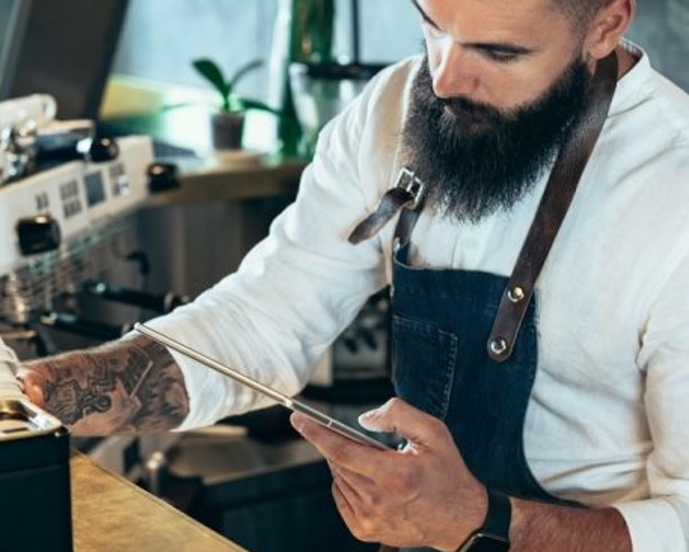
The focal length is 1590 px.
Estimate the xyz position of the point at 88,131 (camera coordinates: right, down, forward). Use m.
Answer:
(-0.40, -0.23, 2.51)

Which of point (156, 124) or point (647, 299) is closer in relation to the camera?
point (647, 299)

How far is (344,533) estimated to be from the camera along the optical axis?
309cm

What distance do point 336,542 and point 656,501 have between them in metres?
1.57

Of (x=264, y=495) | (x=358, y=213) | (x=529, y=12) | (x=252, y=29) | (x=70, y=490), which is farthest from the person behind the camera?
(x=252, y=29)

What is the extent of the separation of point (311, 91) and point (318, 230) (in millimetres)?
1404

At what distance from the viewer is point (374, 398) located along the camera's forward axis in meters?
3.09

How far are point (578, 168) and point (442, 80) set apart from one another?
196 mm

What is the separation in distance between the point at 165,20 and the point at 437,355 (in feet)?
11.2

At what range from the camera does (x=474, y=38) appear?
1.61 m

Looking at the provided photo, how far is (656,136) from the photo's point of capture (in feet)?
5.63

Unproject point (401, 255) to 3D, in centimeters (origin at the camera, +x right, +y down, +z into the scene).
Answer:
(7, -2, 188)

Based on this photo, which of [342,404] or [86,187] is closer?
[86,187]

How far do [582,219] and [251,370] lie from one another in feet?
1.45

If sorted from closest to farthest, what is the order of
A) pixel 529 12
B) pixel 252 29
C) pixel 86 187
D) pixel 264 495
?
pixel 529 12
pixel 86 187
pixel 264 495
pixel 252 29

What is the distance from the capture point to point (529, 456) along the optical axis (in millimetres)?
1774

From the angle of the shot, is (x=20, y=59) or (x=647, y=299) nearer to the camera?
(x=647, y=299)

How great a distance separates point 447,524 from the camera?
150 centimetres

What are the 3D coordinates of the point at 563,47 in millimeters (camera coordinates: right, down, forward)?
(227, -237, 1654)

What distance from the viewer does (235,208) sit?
11.2 ft

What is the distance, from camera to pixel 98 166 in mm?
2452

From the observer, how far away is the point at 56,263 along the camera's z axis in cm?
233

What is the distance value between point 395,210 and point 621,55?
0.31 m
